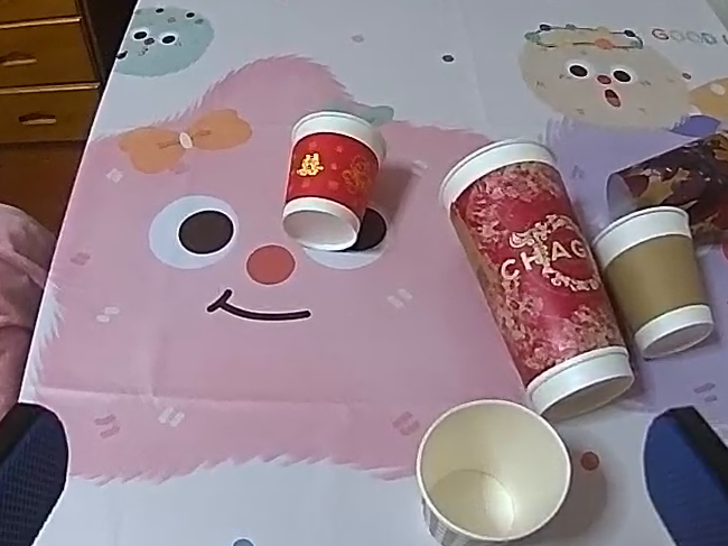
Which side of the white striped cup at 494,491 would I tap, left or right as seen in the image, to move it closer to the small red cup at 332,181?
right

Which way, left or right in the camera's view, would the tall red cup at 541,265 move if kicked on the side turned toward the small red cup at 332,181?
right

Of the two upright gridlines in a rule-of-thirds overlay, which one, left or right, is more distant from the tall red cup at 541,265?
left

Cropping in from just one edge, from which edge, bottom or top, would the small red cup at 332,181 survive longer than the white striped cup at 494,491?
bottom

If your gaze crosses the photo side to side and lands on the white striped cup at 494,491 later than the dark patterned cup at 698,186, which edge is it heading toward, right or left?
left

